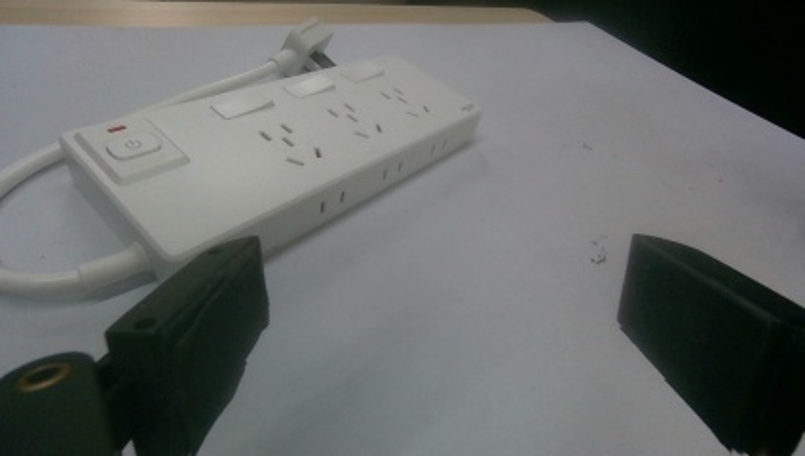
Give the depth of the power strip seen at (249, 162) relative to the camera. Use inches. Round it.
The range from the camera to the power strip seen at (249, 162) is 7 inches.
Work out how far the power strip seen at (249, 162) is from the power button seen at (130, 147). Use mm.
The segment joining the power strip seen at (249, 162) and the power button seen at (130, 147) has a length of 47 millimetres.
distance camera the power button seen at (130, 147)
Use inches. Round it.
Relative to the camera, the power button seen at (130, 147) sits at a depth of 7 inches.
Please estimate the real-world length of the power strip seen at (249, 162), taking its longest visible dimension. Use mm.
The actual length of the power strip seen at (249, 162) is close to 214 millimetres.
